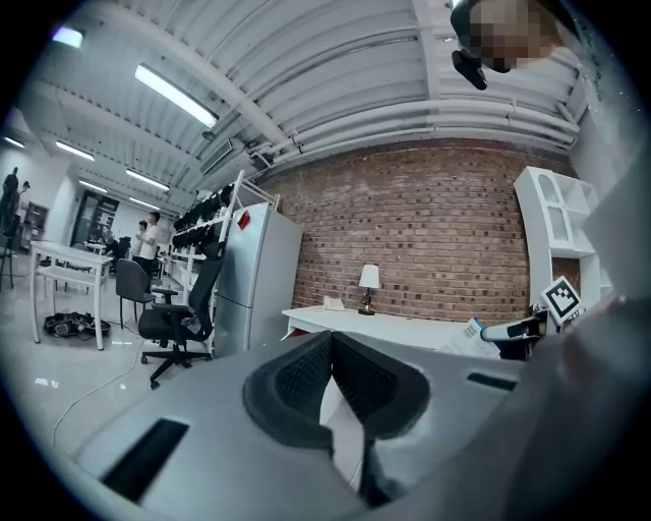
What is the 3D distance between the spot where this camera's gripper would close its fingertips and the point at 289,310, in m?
0.901

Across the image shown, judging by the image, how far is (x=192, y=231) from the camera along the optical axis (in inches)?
67.82

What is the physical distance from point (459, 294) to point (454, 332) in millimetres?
392

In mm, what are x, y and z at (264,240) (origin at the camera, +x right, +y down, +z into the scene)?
(-495, -136, 1160)

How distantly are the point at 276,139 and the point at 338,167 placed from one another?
974 mm

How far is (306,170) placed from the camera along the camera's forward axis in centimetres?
190.2

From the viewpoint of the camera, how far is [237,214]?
4.351 feet

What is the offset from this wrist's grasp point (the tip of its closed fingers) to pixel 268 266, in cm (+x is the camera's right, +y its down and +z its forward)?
(-49.4, 1.4, 109.4)

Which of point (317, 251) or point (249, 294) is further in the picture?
point (317, 251)

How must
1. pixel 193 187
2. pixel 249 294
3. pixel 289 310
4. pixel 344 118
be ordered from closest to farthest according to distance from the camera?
pixel 289 310, pixel 249 294, pixel 344 118, pixel 193 187

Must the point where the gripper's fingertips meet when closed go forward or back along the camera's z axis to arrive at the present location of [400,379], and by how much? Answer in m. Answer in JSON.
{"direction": "back", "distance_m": 0.057}

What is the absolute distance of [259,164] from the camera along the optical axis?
2044 mm

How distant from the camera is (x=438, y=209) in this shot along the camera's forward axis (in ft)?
3.619

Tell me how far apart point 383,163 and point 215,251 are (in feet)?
5.944

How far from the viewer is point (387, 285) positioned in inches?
47.18

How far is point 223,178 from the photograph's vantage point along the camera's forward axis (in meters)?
2.420

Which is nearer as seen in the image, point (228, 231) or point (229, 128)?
point (228, 231)

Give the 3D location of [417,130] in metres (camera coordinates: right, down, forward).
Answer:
(0.900, -1.274, 1.138)

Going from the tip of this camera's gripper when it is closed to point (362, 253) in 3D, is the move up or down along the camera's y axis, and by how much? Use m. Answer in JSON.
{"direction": "up", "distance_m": 0.089}

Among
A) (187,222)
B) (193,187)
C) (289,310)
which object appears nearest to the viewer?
(289,310)

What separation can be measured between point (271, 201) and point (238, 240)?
0.867 metres

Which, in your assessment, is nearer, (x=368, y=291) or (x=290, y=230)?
(x=368, y=291)

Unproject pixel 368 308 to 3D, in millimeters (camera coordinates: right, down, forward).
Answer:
(314, 390, 1114)

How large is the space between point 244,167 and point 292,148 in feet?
3.241

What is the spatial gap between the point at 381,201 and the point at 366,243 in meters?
0.432

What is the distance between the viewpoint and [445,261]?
1024mm

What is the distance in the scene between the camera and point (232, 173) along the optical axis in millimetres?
2267
